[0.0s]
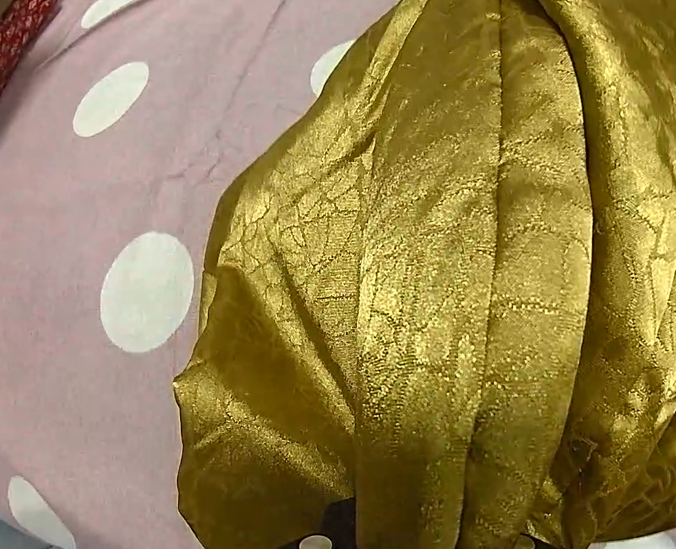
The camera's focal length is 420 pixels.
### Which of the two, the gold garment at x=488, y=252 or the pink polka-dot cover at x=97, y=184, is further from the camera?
The pink polka-dot cover.

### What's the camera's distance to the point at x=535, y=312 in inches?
2.6in.

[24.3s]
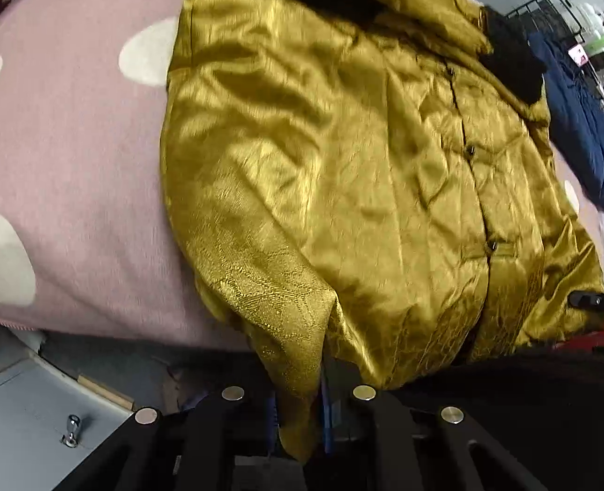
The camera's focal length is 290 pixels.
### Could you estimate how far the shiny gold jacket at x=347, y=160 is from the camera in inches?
6.1in.

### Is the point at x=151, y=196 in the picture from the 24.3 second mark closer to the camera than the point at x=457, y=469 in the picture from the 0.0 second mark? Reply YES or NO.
NO.

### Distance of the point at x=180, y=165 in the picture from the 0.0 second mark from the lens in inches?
10.0in.

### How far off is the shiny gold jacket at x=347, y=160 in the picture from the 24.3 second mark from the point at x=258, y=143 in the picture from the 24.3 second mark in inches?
2.1in.

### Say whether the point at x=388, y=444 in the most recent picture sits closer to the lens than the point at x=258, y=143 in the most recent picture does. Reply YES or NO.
YES.

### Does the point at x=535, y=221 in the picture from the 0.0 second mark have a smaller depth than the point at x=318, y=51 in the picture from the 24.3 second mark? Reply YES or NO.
YES.

